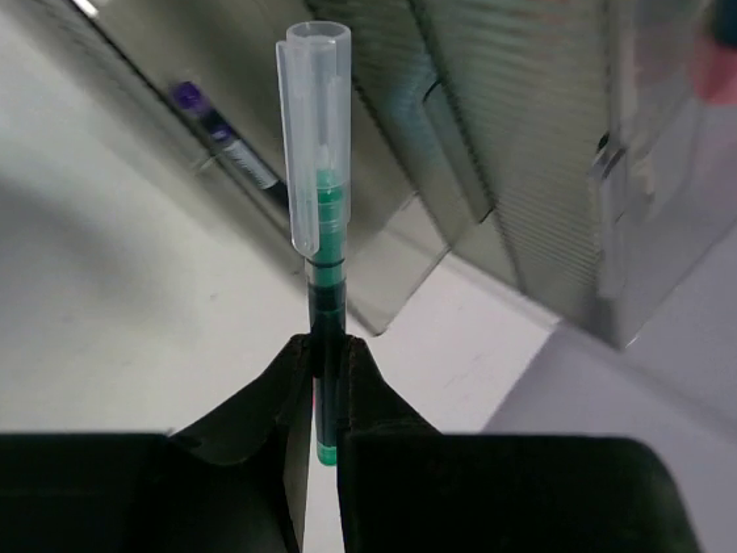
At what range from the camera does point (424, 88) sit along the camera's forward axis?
0.157 metres

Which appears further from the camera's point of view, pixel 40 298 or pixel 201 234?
pixel 201 234

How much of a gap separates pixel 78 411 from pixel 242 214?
12.5 cm

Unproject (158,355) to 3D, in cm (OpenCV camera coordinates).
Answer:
(-10.8, 4.1, 26.0)

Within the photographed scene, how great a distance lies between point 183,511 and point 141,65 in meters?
0.189

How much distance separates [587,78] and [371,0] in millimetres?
69

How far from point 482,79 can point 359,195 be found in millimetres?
176

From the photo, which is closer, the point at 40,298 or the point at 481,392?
the point at 40,298

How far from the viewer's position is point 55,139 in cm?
18.3

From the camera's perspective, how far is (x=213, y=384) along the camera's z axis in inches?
11.72

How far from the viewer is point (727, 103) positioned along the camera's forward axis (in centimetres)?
23.9

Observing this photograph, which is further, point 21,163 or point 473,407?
point 473,407

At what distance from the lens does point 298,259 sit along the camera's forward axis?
0.299m

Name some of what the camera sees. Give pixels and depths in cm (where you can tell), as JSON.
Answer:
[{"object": "dark pen", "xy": [220, 133], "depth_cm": 22.6}, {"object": "clear cap", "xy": [314, 192]}, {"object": "drawers", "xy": [488, 114], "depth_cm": 14.5}]

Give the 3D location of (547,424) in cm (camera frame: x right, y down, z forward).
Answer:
(24.0, 20.0, 69.5)

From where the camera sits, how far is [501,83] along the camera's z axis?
0.129 meters

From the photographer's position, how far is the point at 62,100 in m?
0.179

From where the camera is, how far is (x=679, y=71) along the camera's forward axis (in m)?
0.239
